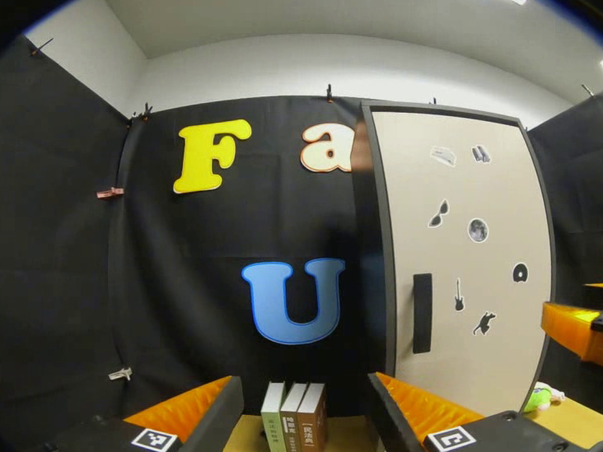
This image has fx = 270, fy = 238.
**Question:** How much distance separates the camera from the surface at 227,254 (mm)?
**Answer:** 862 millimeters

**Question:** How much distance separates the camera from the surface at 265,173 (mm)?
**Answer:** 930 millimeters

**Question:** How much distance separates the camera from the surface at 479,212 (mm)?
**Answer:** 394 millimeters

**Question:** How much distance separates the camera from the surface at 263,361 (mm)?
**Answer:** 794 millimeters

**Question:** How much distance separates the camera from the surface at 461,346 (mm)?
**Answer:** 359 millimeters

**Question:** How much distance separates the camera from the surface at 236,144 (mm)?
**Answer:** 946 millimeters

